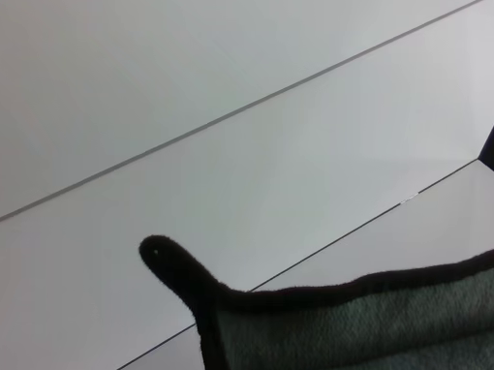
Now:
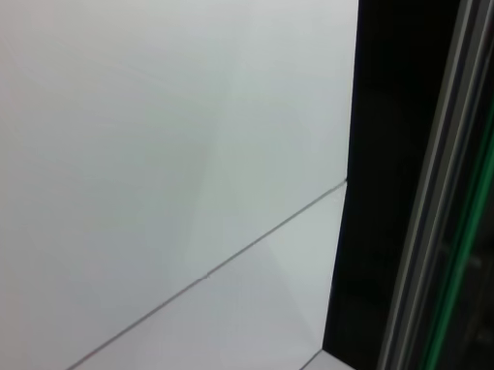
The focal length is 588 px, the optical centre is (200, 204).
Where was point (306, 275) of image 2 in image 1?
[491, 68]
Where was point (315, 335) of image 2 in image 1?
[477, 140]
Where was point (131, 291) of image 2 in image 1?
[308, 40]
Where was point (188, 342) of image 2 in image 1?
[350, 114]
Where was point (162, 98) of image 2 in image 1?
out of view
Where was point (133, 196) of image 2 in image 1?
out of view
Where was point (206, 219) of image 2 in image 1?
out of view
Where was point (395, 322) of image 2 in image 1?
out of view
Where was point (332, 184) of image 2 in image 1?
out of view
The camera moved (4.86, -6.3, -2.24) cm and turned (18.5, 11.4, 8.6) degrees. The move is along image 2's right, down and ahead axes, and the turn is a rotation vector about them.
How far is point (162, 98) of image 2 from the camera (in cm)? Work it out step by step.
Match in image 1: out of view, so can't triangulate
Depth ~ 54.4 cm
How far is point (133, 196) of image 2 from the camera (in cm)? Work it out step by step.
Match in image 1: out of view, so can't triangulate
Depth ~ 56.4 cm
